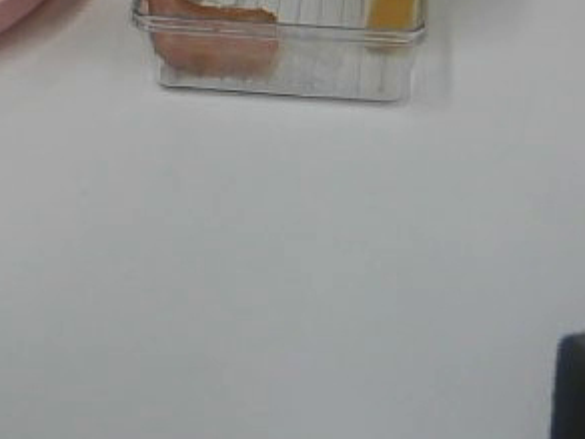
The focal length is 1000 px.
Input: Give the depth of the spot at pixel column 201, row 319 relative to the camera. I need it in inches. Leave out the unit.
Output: 15.8
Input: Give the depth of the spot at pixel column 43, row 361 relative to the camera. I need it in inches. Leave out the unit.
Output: 15.3
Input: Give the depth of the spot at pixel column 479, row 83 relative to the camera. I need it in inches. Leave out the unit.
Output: 18.8
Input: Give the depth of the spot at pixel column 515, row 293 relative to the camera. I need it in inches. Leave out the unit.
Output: 16.1
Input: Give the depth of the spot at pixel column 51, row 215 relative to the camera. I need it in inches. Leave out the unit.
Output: 17.0
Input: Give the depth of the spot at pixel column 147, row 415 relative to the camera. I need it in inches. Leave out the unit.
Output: 14.8
